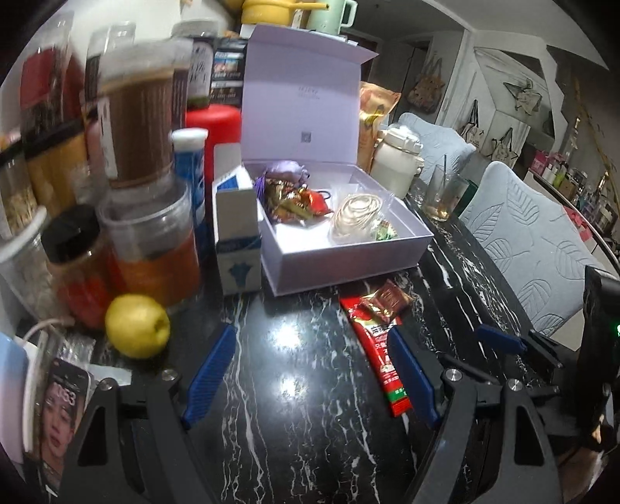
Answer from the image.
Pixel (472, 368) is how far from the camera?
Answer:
Close to 12.4 cm.
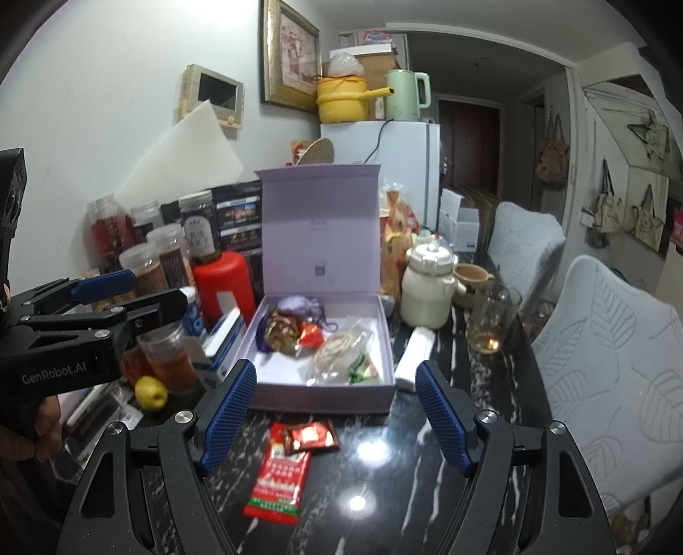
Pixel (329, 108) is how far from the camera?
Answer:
Close to 89.6 cm.
